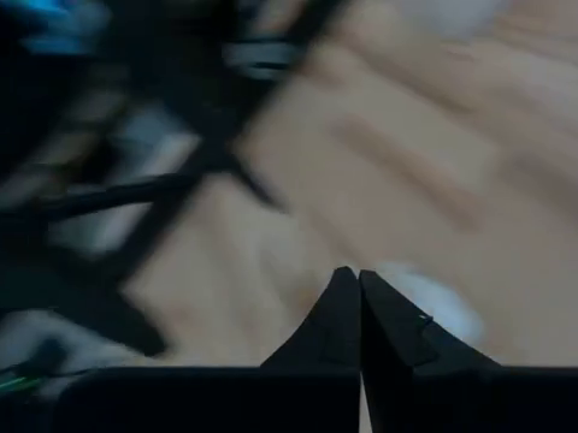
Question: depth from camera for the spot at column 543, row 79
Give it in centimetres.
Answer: 26.9 centimetres

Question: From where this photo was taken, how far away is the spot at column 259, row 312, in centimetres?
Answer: 37.7 centimetres

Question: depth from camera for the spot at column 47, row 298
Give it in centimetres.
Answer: 12.7 centimetres

